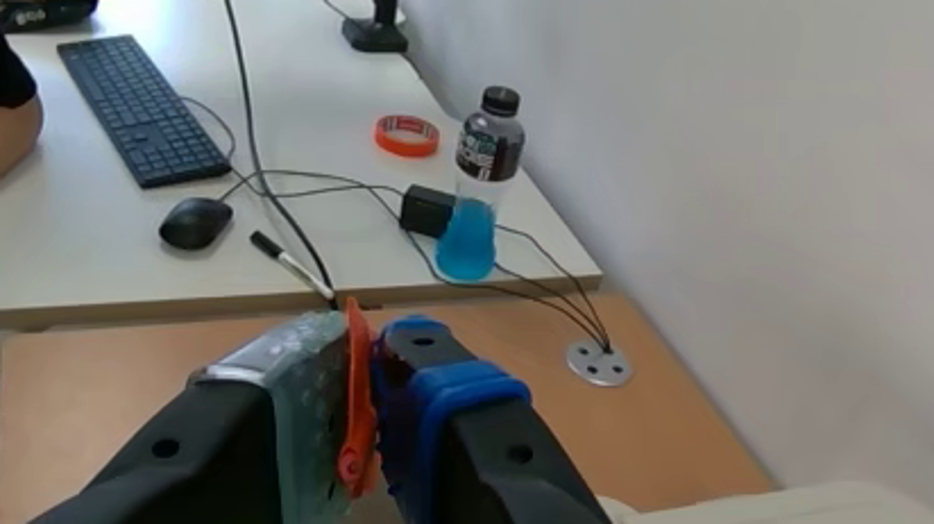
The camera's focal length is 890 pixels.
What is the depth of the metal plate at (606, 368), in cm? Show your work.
Physical span ≈ 7.2 cm
Opposite edges: (568, 358), (633, 371)
Apparent span = √((633 - 568)² + (371 - 358)²) = 66 px
Depth = focal length · physical span / apparent span = 890 · 7.2 / 66 = 97.1 cm
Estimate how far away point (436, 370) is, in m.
0.11
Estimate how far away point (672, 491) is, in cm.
84.1
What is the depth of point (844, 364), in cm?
78.5
